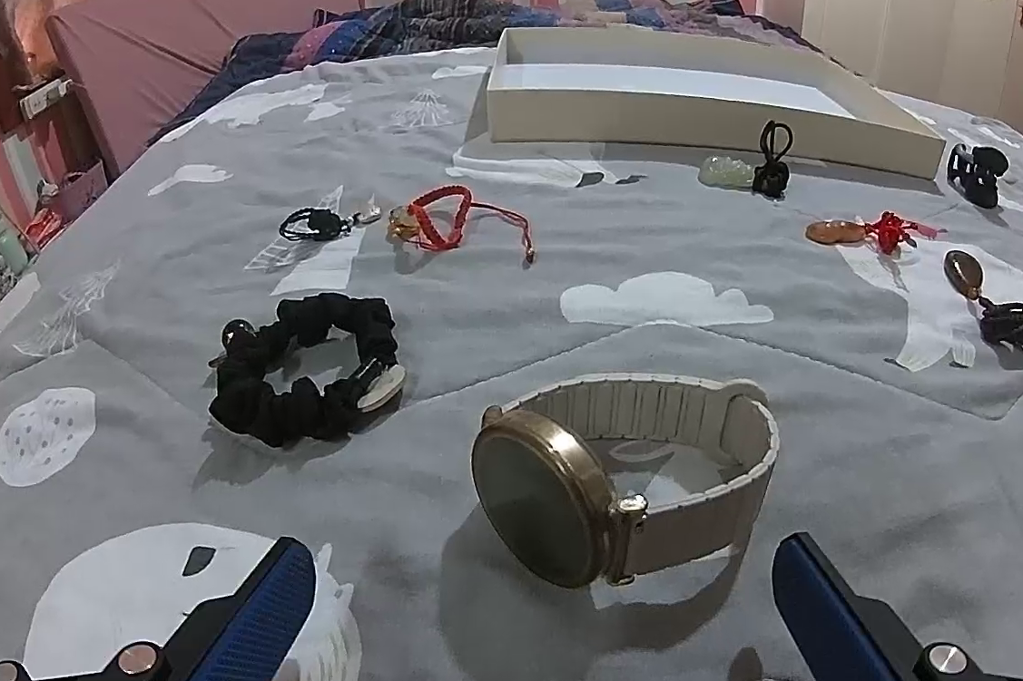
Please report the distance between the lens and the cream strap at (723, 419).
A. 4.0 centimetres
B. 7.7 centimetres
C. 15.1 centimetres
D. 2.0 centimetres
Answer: C
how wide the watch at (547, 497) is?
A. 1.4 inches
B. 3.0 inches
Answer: B
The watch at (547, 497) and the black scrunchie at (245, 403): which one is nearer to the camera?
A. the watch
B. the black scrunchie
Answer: A
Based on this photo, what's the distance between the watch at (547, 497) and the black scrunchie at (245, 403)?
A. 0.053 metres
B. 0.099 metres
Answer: B
